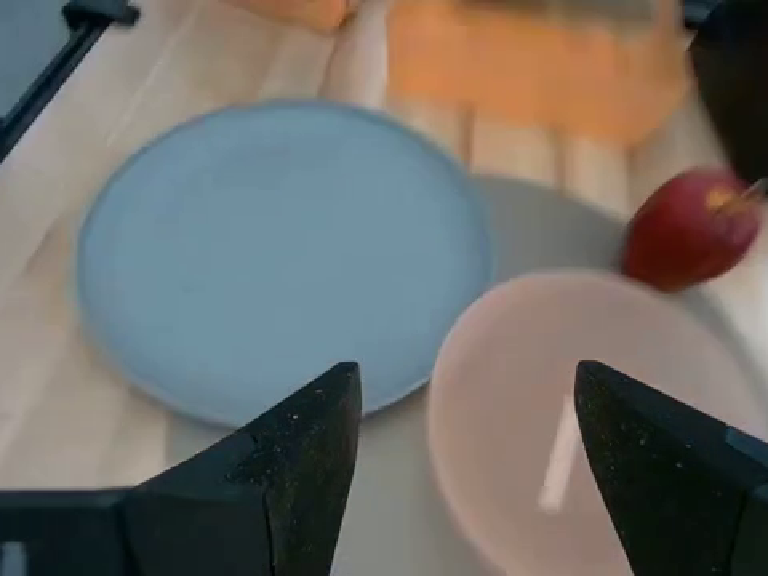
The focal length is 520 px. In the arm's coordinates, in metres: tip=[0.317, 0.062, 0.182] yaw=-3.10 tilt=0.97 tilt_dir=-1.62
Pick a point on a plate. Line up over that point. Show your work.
Plate: at (285, 250)
Going straight down, the gripper lands at: (396, 537)
Offset right in the picture ≈ -0.080 m
Offset up in the picture ≈ 0.172 m
Picture right, in the arm's axes = (cos(yaw), sin(yaw)) = (cos(-3.10), sin(-3.10)) = (-0.999, -0.042)
Picture up, in the arm's axes = (-sin(yaw), cos(yaw)) = (0.042, -0.999)
Move = offset right · picture right + offset up · picture up = -0.080 · (-0.999, -0.042) + 0.172 · (0.042, -0.999) = (0.087, -0.168) m
Target = tip + move = (0.317, 0.062) + (0.087, -0.168) = (0.404, -0.106) m
Length of the move = √(0.087² + (-0.168)²) = 0.189 m
Already lined up (within 0.02 m)? 0.189 ≥ 0.02, so no
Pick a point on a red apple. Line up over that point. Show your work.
Red apple: at (693, 226)
Going straight down, the gripper lands at: (396, 537)
Offset right in the picture ≈ 0.173 m
Offset up in the picture ≈ 0.169 m
Picture right, in the arm's axes = (cos(yaw), sin(yaw)) = (cos(-3.10), sin(-3.10)) = (-0.999, -0.042)
Picture up, in the arm's axes = (-sin(yaw), cos(yaw)) = (0.042, -0.999)
Move = offset right · picture right + offset up · picture up = 0.173 · (-0.999, -0.042) + 0.169 · (0.042, -0.999) = (-0.166, -0.176) m
Target = tip + move = (0.317, 0.062) + (-0.166, -0.176) = (0.151, -0.114) m
Length of the move = √((-0.166)² + (-0.176)²) = 0.242 m
Already lined up (within 0.02 m)? 0.242 ≥ 0.02, so no
